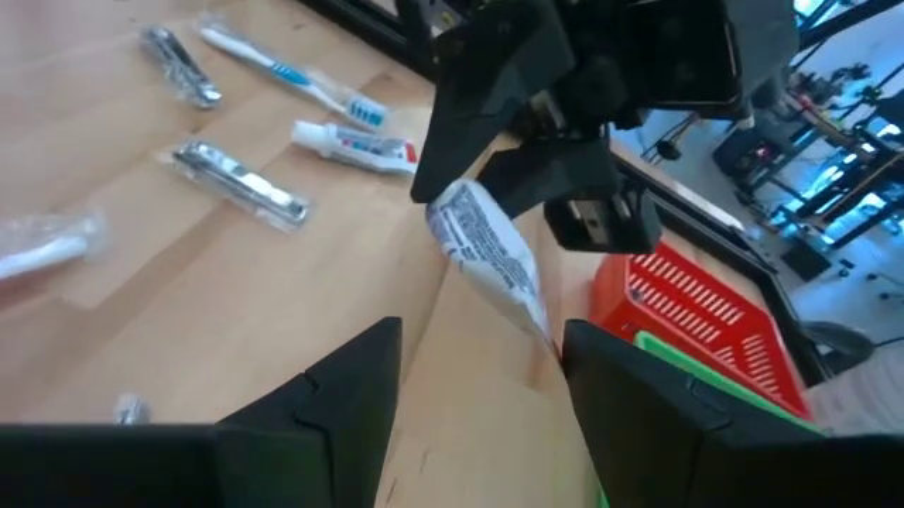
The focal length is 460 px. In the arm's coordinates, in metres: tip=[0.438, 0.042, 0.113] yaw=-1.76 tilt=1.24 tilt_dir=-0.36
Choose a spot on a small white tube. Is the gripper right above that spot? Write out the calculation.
Small white tube: pixel (382, 154)
Spot straight below the gripper: below the picture
Gap right in the picture ~ -0.015 m
Gap up in the picture ~ 0.240 m
Picture right, in the arm's axes = (cos(yaw), sin(yaw)) = (cos(-1.76), sin(-1.76)) = (-0.188, -0.982)
Picture up, in the arm's axes = (-sin(yaw), cos(yaw)) = (0.982, -0.188)
Move = gap right * picture right + gap up * picture up = -0.015 * (-0.188, -0.982) + 0.240 * (0.982, -0.188) = (0.238, -0.030) m
New position = tip + move = (0.438, 0.042) + (0.238, -0.030) = (0.676, 0.012) m
Length of the move = sqrt(0.238**2 + (-0.030)**2) = 0.240 m
Lined up (within 0.02 m)? 0.240 >= 0.02, so no
